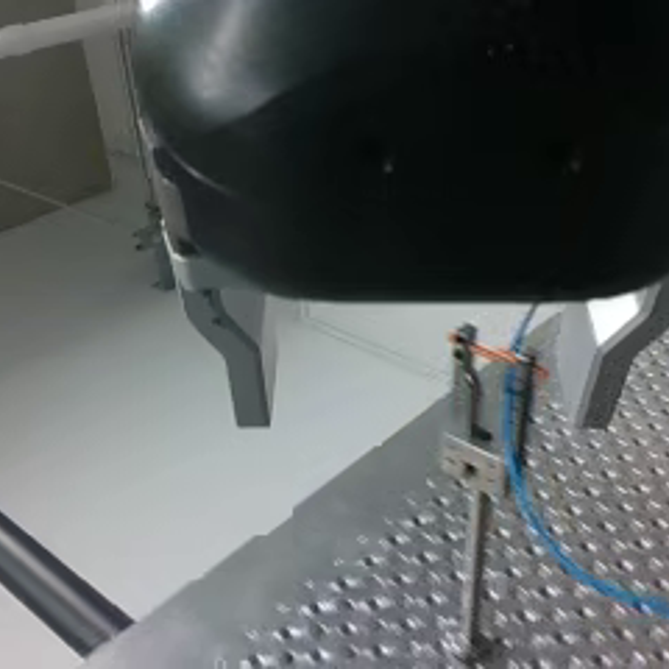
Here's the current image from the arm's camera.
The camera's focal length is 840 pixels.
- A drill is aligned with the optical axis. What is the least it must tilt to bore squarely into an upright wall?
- 31 degrees.
